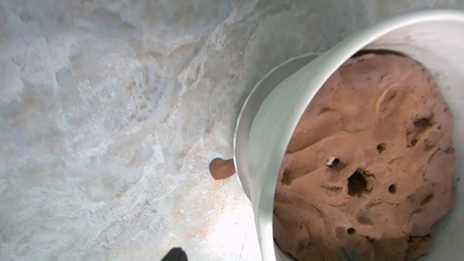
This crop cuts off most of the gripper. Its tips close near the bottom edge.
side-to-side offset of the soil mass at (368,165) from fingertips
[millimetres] Right: 87 millimetres.
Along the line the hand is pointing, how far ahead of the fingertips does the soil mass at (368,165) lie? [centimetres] 8.6 centimetres.
